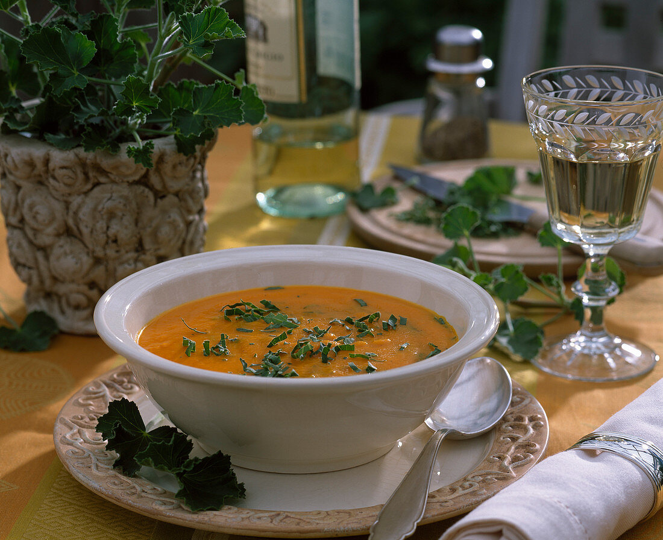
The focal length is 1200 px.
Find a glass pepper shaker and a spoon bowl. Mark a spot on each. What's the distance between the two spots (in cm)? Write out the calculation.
Glass pepper shaker: at (455, 97), depth: about 93.8 cm
Spoon bowl: at (473, 400), depth: about 57.8 cm
Difference in the image plane: about 20.0 cm
Depth difference = 93.8 - 57.8 = 36.0 cm
Distance = sqrt(difference in the image plane^2 + depth difference^2) = sqrt(20.0^2 + 36.0^2) = 41.2 cm
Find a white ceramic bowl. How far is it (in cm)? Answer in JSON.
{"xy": [296, 401], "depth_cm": 50.0}
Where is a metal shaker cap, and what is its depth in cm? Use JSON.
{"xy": [458, 51], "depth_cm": 92.5}
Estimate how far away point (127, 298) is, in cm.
56.1
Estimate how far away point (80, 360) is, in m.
0.647
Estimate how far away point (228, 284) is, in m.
0.600
